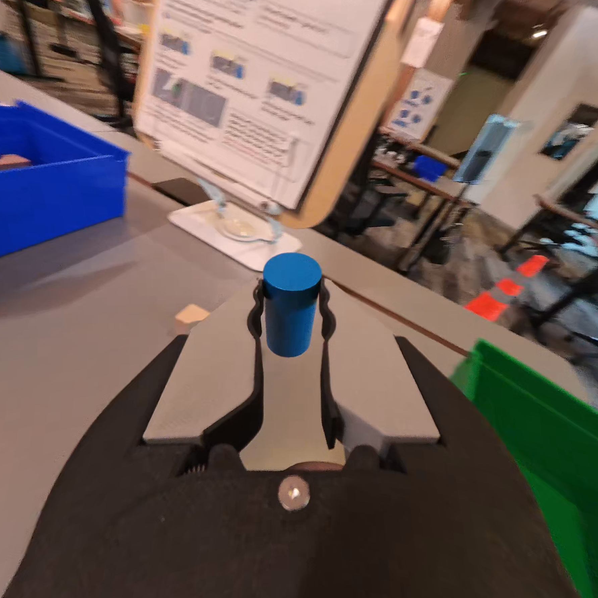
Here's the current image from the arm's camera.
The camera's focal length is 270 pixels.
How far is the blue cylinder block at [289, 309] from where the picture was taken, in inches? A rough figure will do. About 5 inches from the camera.
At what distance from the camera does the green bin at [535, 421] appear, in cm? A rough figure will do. Maybe 33 centimetres.
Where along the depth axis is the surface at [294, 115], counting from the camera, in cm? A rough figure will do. It's 34 centimetres away.
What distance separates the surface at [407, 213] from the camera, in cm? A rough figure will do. 388 centimetres or so.
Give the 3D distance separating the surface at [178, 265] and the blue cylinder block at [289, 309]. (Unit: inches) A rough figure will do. My estimate is 13 inches.
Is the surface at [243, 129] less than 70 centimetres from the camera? Yes
